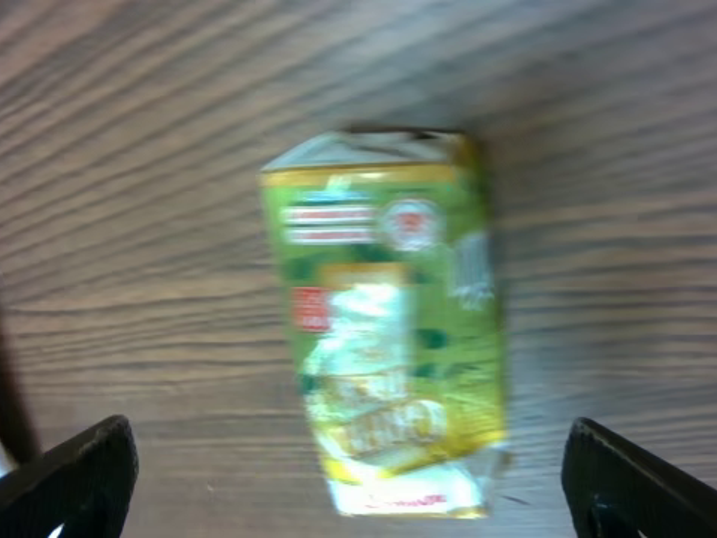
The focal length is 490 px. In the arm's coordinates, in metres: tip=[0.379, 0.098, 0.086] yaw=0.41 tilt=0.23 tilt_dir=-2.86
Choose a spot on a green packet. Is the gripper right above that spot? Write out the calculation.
Green packet: at (372, 192)
Where the gripper would land: (389, 312)
Error right in the picture ≈ -0.006 m
Error up in the picture ≈ 0.035 m
Picture right, in the arm's axes = (cos(yaw), sin(yaw)) = (cos(0.41), sin(0.41)) = (0.917, 0.399)
Picture up, in the arm's axes = (-sin(yaw), cos(yaw)) = (-0.399, 0.917)
Move = error right · picture right + error up · picture up = -0.006 · (0.917, 0.399) + 0.035 · (-0.399, 0.917) = (-0.019, 0.030) m
New position = tip + move = (0.379, 0.098) + (-0.019, 0.030) = (0.360, 0.128) m
Length of the move = √((-0.019)² + 0.030²) = 0.036 m
Lined up (within 0.02 m)? 0.036 ≥ 0.02, so no
